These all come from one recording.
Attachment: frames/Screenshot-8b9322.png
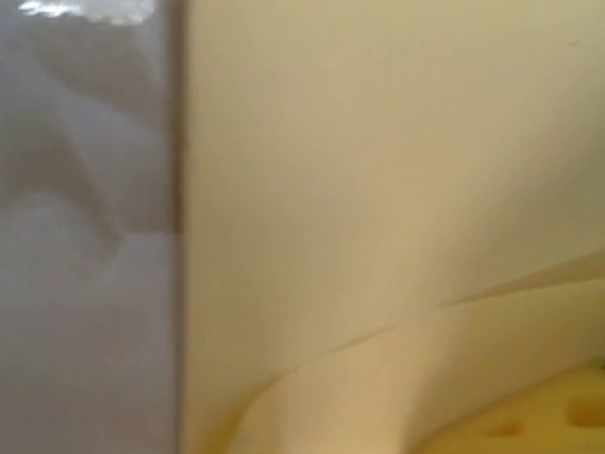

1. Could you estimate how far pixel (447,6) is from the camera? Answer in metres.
0.086 m.
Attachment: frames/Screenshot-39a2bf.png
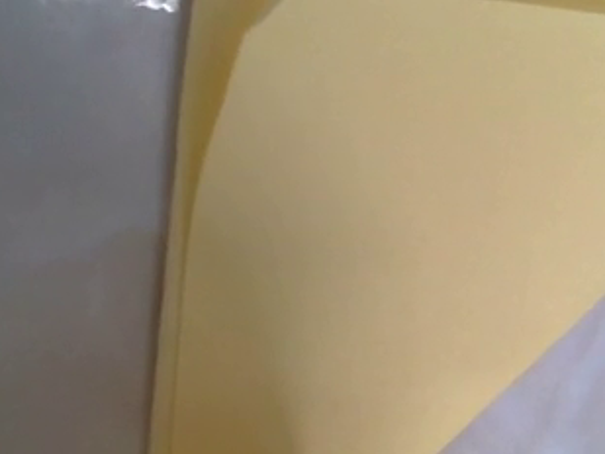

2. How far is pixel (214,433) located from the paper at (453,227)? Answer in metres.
0.036 m.
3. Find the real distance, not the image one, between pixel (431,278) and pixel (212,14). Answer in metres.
0.041 m.
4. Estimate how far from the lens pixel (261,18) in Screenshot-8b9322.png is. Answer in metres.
0.073 m.
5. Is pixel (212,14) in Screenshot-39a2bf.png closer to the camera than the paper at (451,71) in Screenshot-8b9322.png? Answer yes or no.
Yes.
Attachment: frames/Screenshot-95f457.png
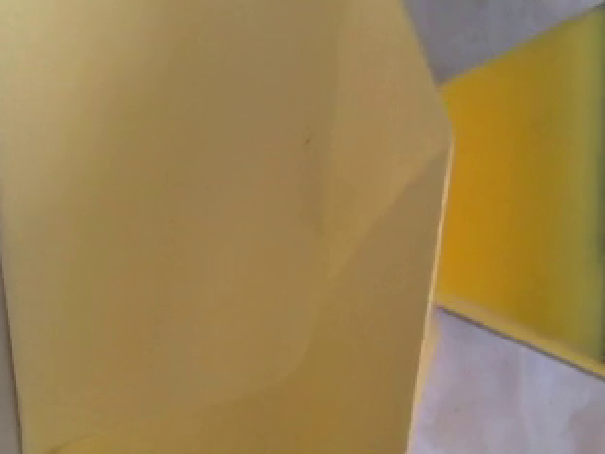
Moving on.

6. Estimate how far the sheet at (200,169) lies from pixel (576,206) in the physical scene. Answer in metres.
0.070 m.
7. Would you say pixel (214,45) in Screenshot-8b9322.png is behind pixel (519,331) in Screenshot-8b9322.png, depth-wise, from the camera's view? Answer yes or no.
No.
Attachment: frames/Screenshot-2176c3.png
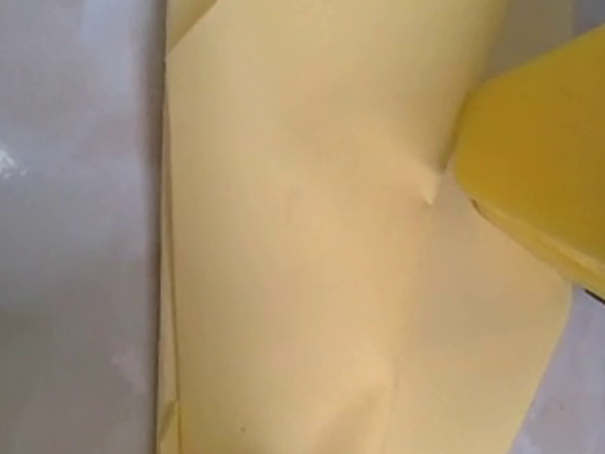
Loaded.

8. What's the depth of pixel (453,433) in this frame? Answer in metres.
0.127 m.
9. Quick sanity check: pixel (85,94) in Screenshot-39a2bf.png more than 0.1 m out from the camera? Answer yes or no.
No.
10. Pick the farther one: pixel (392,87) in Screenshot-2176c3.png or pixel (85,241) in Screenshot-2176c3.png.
Pixel (392,87) in Screenshot-2176c3.png.
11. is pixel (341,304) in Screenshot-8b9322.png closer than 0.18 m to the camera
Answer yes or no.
Yes.
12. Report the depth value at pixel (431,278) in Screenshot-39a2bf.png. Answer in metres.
0.092 m.
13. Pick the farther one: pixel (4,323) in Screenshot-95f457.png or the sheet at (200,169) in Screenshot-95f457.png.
The sheet at (200,169) in Screenshot-95f457.png.
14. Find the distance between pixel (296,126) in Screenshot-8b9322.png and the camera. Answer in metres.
0.079 m.
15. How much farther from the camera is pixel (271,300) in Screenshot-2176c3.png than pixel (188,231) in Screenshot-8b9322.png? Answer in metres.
0.021 m.
